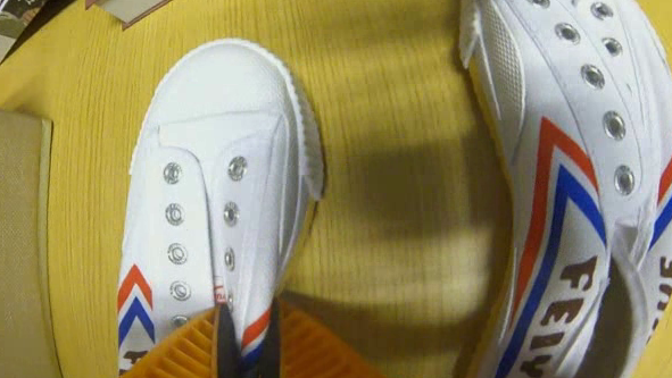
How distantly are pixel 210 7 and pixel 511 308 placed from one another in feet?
0.803

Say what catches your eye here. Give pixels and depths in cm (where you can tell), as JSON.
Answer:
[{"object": "white canvas shoe", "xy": [220, 183]}, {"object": "yellow wooden table", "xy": [399, 23], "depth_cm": 17.0}]

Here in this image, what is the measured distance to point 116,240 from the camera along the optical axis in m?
0.202

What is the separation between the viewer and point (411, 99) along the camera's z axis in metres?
0.165

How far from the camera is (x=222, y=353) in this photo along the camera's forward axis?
0.106 m

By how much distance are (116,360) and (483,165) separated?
0.835 feet

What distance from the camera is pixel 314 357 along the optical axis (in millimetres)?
107

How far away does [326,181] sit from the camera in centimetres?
17.2

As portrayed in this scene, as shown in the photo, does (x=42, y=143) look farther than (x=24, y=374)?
Yes

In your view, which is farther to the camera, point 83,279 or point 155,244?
point 83,279

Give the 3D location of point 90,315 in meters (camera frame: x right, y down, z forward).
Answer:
(-0.162, 0.106, 0.204)

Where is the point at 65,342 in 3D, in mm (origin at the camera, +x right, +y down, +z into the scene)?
(-199, 146, 211)

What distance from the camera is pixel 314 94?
179 mm

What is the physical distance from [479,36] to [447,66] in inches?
1.73

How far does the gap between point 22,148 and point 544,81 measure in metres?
0.311

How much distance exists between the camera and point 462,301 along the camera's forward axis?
0.489 feet

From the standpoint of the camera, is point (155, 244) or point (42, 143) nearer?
point (155, 244)

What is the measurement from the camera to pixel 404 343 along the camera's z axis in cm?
15.3
